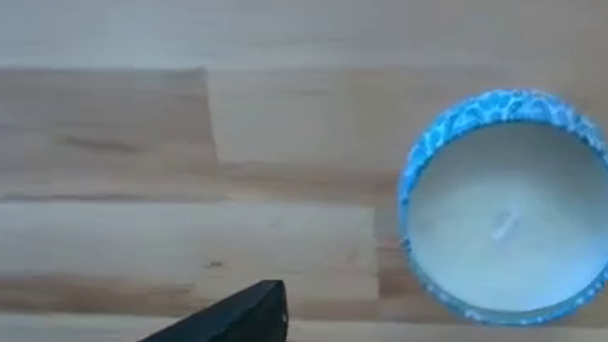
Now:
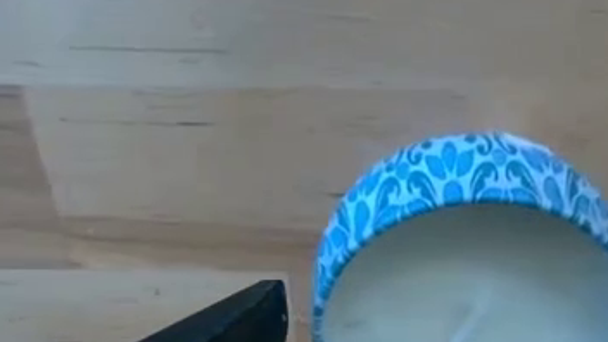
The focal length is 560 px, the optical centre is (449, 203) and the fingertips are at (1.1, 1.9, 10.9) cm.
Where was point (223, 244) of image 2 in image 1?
[331, 182]
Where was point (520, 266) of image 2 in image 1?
[543, 179]
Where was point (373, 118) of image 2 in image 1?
[440, 84]
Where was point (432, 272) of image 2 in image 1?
[482, 183]
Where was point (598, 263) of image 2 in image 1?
[597, 173]
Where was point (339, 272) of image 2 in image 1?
[420, 173]
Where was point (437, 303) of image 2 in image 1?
[485, 208]
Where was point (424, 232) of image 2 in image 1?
[477, 148]
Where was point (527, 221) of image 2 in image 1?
[547, 138]
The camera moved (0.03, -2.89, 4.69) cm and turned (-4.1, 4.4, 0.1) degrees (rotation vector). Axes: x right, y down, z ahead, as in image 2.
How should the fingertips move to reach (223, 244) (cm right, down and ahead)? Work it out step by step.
Match in image 1: (331, 182)
Lens distortion: small
Without the rotation = (331, 182) rotated by (4.1, -4.4, -0.1) degrees = (284, 141)
Disparity in y = 141 - 244 = -103 px
Pixels from centre = 141 - 203 = -62 px
Depth = (focal length · move down - pixels from centre · move ahead) / disparity = (560 · (-2.89) - (-62) · 4.69) / (-103) = (-1618.4 - (-290.78)) / (-103) = -1327.62 / (-103) = 12.9 cm
Right of the camera = (x - centre x) · depth / focal length = (223 - 449) · 12.9 / 560 = -5.2 cm
Down from the camera = (y - centre y) · depth / focal length = (244 - 203) · 12.9 / 560 = 0.9 cm
Offset = (right, down, depth) - fingertips = (-5.2, 0.9, 12.9) - (1.1, 1.9, 10.9) = (-6.3, -1.0, 2.0) cm
Between the fingers? no
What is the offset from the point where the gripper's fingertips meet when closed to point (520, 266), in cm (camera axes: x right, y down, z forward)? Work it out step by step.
Match in image 1: (543, 179)
Lens distortion: small
Without the rotation = (543, 179) rotated by (4.1, -4.4, -0.1) degrees = (500, 139)
Disparity in y = 139 - 266 = -127 px
Pixels from centre = 139 - 203 = -64 px
Depth = (focal length · move down - pixels from centre · move ahead) / disparity = (560 · (-2.89) - (-64) · 4.69) / (-127) = (-1618.4 - (-300.16)) / (-127) = -1318.24 / (-127) = 10.4 cm
Right of the camera = (x - centre x) · depth / focal length = (520 - 449) · 10.4 / 560 = 1.3 cm
Down from the camera = (y - centre y) · depth / focal length = (266 - 203) · 10.4 / 560 = 1.2 cm
Offset = (right, down, depth) - fingertips = (1.3, 1.2, 10.4) - (1.1, 1.9, 10.9) = (0.2, -0.7, -0.5) cm
Between the fingers? yes
